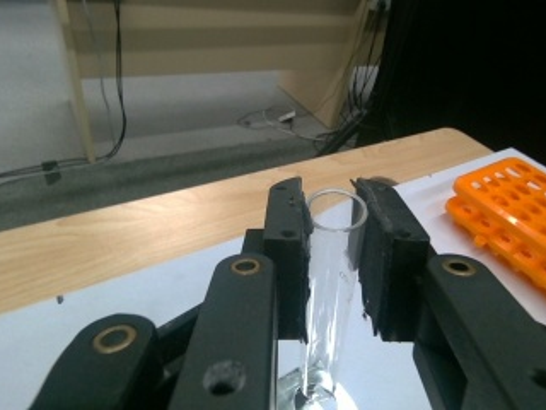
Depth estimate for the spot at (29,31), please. 8.1 ft
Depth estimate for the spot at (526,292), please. 1.0 ft
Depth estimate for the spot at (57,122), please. 5.5 ft
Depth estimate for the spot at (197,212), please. 1.2 ft
